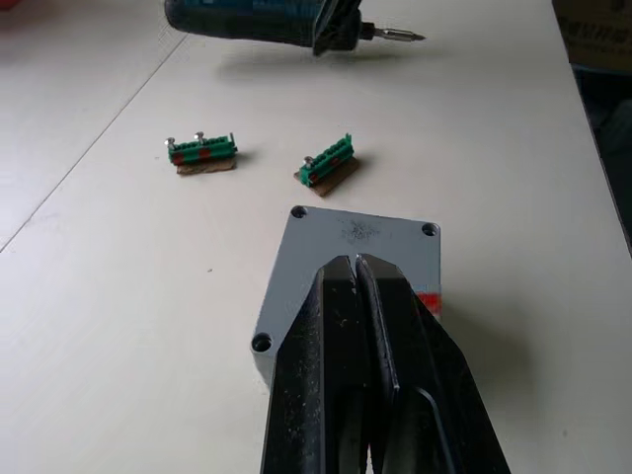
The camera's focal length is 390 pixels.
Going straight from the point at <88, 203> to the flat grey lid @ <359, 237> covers 21 cm.
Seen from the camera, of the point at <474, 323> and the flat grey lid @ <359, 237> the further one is the point at <474, 323>.
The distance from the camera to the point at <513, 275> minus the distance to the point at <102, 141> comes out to -8 cm.
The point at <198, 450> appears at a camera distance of 18 cm.
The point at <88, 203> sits 27 cm from the camera.
